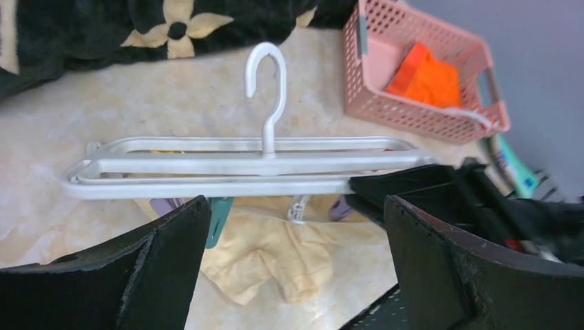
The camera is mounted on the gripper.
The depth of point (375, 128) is 50.7 cm.
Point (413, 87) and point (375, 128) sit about 11.3 cm from each other.
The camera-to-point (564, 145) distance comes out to 59.4 cm.
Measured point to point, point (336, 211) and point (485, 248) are 20.8 cm apart.
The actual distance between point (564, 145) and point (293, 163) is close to 64.2 cm.
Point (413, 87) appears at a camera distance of 53.7 cm.
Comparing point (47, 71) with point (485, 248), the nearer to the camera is point (485, 248).
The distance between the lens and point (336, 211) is 29.0 cm.
